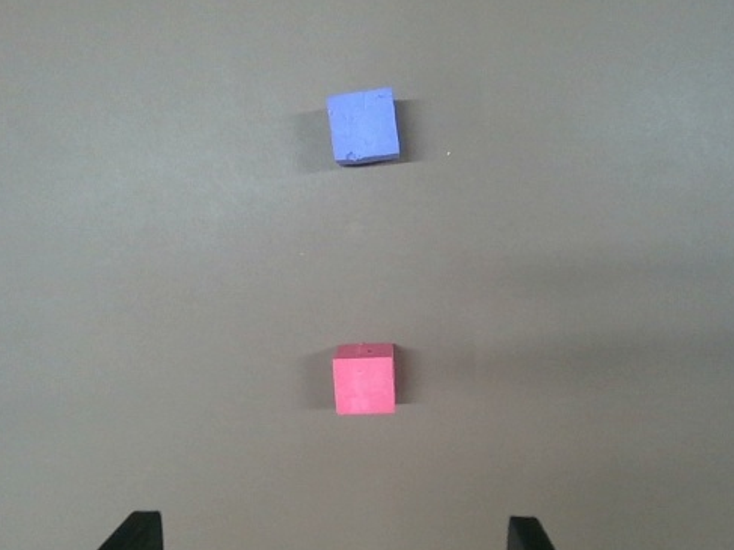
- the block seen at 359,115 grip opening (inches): 2.4
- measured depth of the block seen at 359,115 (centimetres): 53.7
